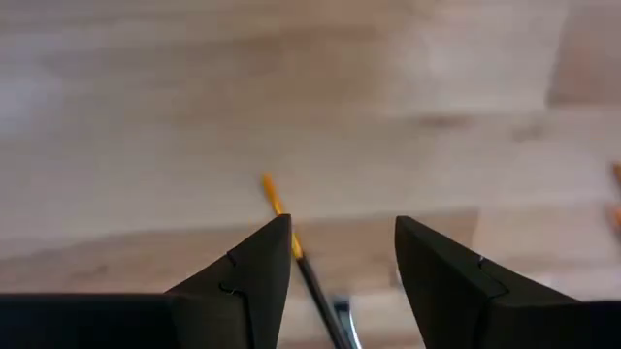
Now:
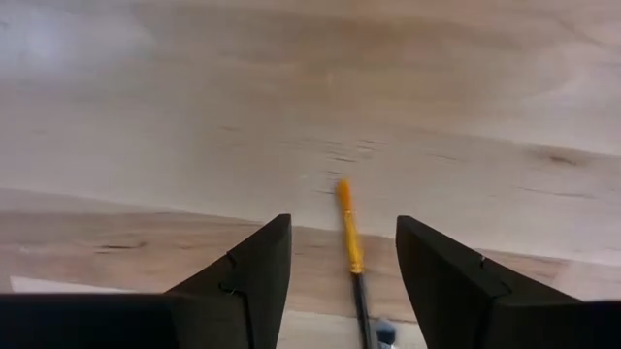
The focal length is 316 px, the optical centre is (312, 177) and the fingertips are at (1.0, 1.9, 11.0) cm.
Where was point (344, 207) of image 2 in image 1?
[272, 199]
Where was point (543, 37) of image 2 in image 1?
[399, 23]
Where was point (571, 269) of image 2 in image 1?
[481, 217]
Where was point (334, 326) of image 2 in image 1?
[291, 307]
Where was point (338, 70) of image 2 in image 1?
[232, 80]
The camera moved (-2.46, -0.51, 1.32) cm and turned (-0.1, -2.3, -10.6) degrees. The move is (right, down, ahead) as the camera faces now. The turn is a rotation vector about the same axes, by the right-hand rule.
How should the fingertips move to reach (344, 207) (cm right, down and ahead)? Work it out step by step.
Same point in image 1: (272, 199)
Lens distortion: small
Corrected for the turn = (272, 199) rotated by (0.1, 2.3, 10.6) degrees = (281, 192)
Disparity in x = 281 - 344 = -63 px
Pixels from centre = 281 - 312 = -31 px
Depth = (focal length * move right - pixels from centre * move ahead) / disparity = (316 * (-2.46) - (-31) * 1.32) / (-63) = (-777.36 - (-40.92)) / (-63) = -736.44 / (-63) = 11.7 cm
Right of the camera = (x - centre x) * depth / focal length = (344 - 312) * 11.7 / 316 = 1.2 cm
Down from the camera = (y - centre y) * depth / focal length = (207 - 177) * 11.7 / 316 = 1.1 cm
Offset = (right, down, depth) - fingertips = (1.2, 1.1, 11.7) - (1.0, 1.9, 11.0) = (0.2, -0.8, 0.7) cm
Between the fingers? maybe
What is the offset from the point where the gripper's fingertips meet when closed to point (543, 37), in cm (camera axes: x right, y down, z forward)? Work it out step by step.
Same point in image 1: (399, 23)
Lens distortion: small
Corrected for the turn = (399, 23) rotated by (0.1, 2.3, 10.6) degrees = (440, 40)
Disparity in x = 440 - 543 = -103 px
Pixels from centre = 440 - 312 = 128 px
Depth = (focal length * move right - pixels from centre * move ahead) / disparity = (316 * (-2.46) - 128 * 1.32) / (-103) = (-777.36 - 168.96) / (-103) = -946.32 / (-103) = 9.2 cm
Right of the camera = (x - centre x) * depth / focal length = (543 - 312) * 9.2 / 316 = 6.7 cm
Down from the camera = (y - centre y) * depth / focal length = (37 - 177) * 9.2 / 316 = -4.1 cm
Offset = (right, down, depth) - fingertips = (6.7, -4.1, 9.2) - (1.0, 1.9, 11.0) = (5.7, -6.0, -1.8) cm
Between the fingers? no
